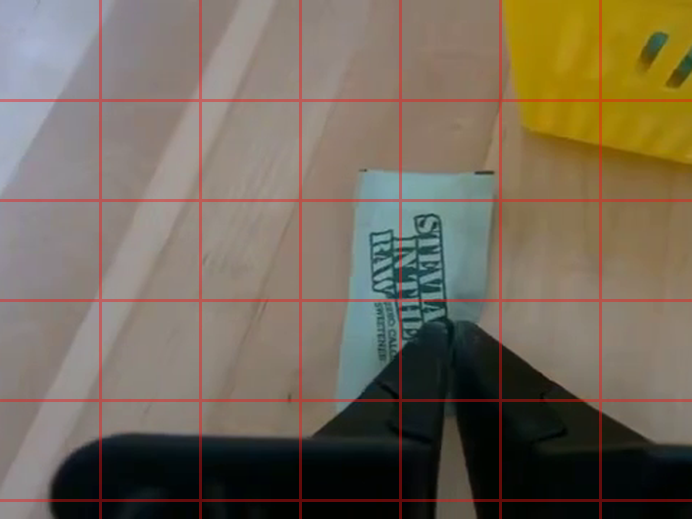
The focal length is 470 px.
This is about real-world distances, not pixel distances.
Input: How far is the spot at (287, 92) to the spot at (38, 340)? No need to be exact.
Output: Close to 88 millimetres.
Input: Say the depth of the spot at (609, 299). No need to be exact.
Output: Close to 93 millimetres.
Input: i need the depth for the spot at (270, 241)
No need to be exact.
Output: The camera is 115 millimetres from the spot at (270, 241).
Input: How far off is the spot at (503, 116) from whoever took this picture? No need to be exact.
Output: Estimated at 112 millimetres.
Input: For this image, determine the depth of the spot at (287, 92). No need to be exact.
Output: Somewhere near 128 millimetres.
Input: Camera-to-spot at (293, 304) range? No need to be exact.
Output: The depth is 109 millimetres.
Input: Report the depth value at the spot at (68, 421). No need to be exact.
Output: About 111 millimetres from the camera.
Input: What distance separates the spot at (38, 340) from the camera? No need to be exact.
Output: Approximately 120 millimetres.
